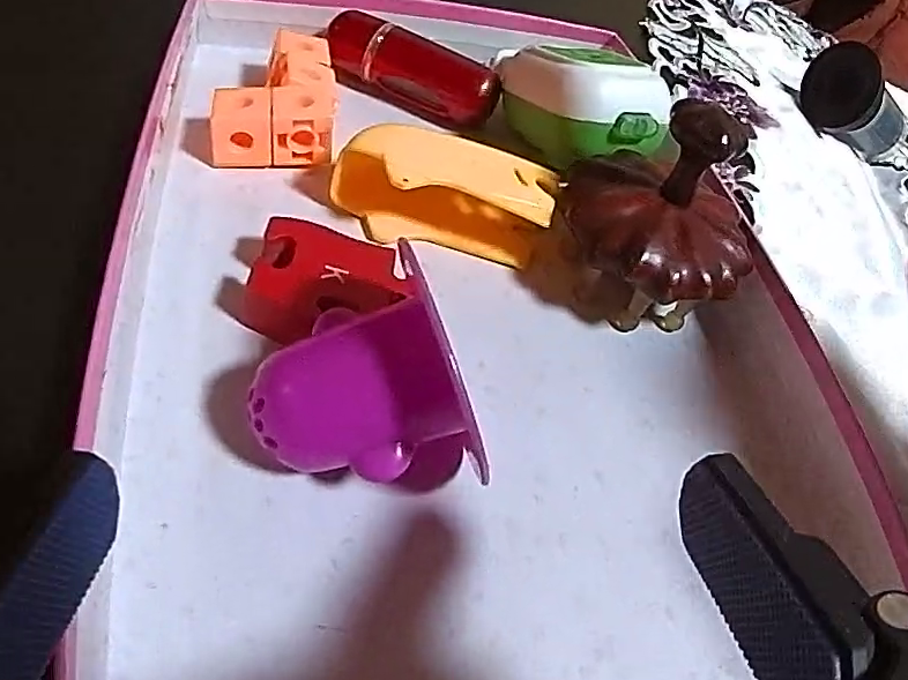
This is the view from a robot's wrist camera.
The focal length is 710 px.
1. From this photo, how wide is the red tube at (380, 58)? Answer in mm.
28 mm
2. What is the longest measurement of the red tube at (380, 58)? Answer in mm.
72 mm
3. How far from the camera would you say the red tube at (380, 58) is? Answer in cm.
26.5 cm
